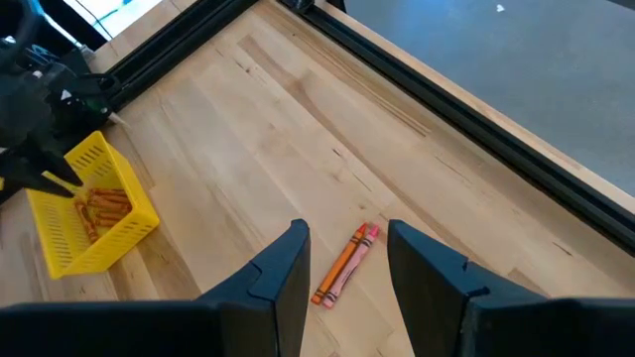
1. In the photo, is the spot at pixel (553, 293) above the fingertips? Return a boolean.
False.
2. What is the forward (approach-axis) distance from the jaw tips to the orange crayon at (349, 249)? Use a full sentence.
The gripper's remaining advance to be level with the orange crayon at (349, 249) is 176 millimetres.
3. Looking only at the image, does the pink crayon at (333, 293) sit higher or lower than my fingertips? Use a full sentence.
In the image, the pink crayon at (333, 293) appears lower than the fingertips.
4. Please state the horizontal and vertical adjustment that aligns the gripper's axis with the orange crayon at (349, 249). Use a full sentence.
The sideways and vertical offset from the gripper's axis to the orange crayon at (349, 249) is 14 millimetres to the right and 120 millimetres down.
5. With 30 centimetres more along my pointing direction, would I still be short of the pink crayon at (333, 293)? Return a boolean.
false
